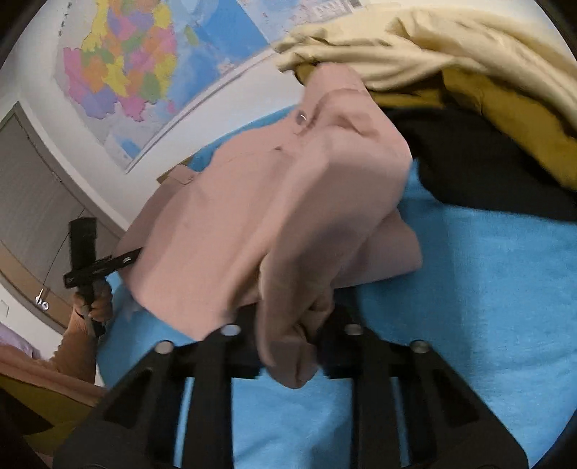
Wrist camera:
How far is the blue sheet at (x=469, y=289) from the wall map at (x=137, y=73)?
Options: 389 mm | 649 mm | 234 mm | 140 mm
Answer:
649 mm
What's the distance between point (x=296, y=400) and point (x=162, y=97)?
Options: 578 mm | 270 mm
Answer:
578 mm
Camera-wise, the blue sheet at (x=469, y=289) or the wall map at (x=137, y=73), which is closer?
Options: the wall map | the blue sheet
Answer:
the blue sheet
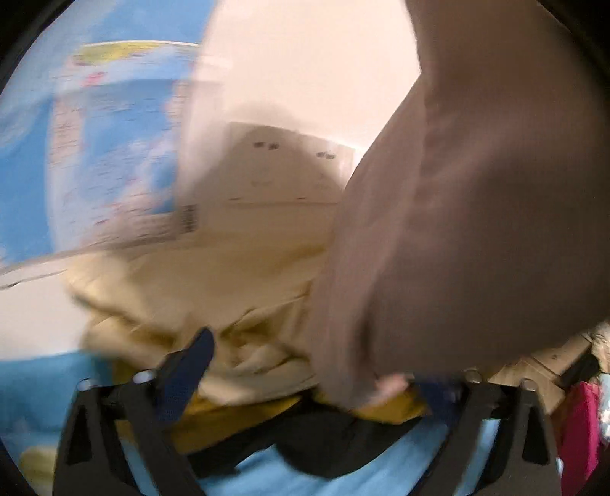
How far is the cardboard box at (x=281, y=168) from point (x=235, y=396)?
Options: 188 mm | 394 mm
Answer:
188 mm
What's the distance between point (x=283, y=149) and point (x=286, y=82)?
Options: 43 mm | 66 mm | 18 mm | 28 mm
Answer:
66 mm
Camera-wise, the cardboard box at (x=281, y=168) or point (x=235, y=396), which is closer?
Options: point (x=235, y=396) | the cardboard box at (x=281, y=168)
Answer:
point (x=235, y=396)
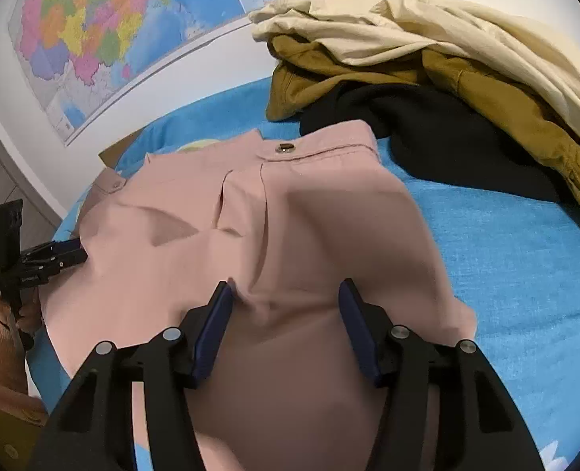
How far is point (x=464, y=193) from the piled clothes at (x=422, y=49)?
Options: 63 mm | 126 mm
Answer:
126 mm
What's the distance between point (x=353, y=82) and point (x=250, y=318)?
Options: 58 mm | 214 mm | 410 mm | 111 mm
Answer:
214 mm
Camera-wise, point (x=146, y=91) or the piled clothes at (x=422, y=49), which is closer?
Options: the piled clothes at (x=422, y=49) | point (x=146, y=91)
Answer:
the piled clothes at (x=422, y=49)
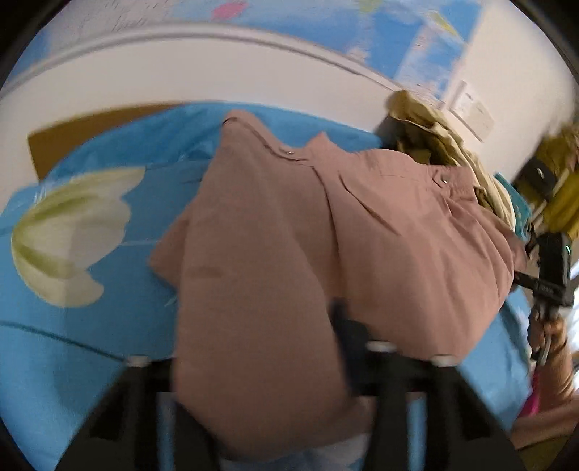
How far is point (x=410, y=151) from point (x=128, y=244)?
Options: 650 mm | 407 mm
Answer:
407 mm
What's the distance between point (x=459, y=180) and point (x=120, y=311)?
Options: 48 mm | 212 mm | 445 mm | 101 mm
Answer:
445 mm
Camera-wise, point (x=410, y=151) or point (x=128, y=244), which is closer?
Options: point (x=410, y=151) | point (x=128, y=244)
Answer:
point (x=128, y=244)
